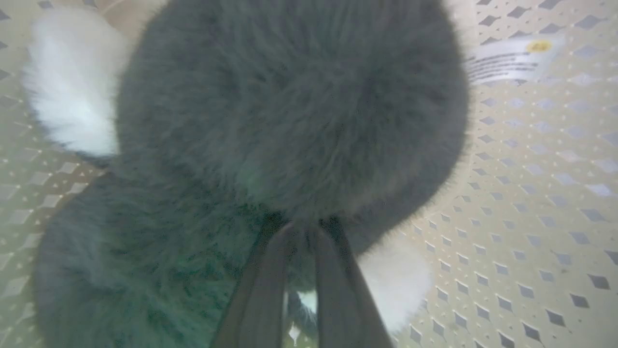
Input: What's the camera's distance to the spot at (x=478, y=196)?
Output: 0.162 meters
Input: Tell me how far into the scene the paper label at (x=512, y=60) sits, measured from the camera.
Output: 0.135 meters
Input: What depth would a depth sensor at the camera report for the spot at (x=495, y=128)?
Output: 0.155 meters
